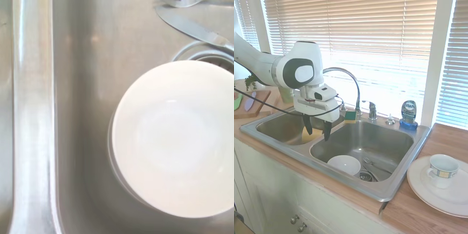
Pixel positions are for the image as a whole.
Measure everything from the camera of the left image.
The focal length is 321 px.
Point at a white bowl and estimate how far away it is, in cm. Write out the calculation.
Position in the image: (186, 137)
Edge pixels: (187, 60), (187, 217)
Size in pixels = 217 − 60 = 157 px
Actual size ≈ 15.3 cm
Depth = focal length × actual size / size in pixels = 321 × 15.3 / 157 = 31.3 cm
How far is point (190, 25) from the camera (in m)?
0.427
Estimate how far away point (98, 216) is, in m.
0.399
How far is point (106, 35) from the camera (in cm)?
42.6
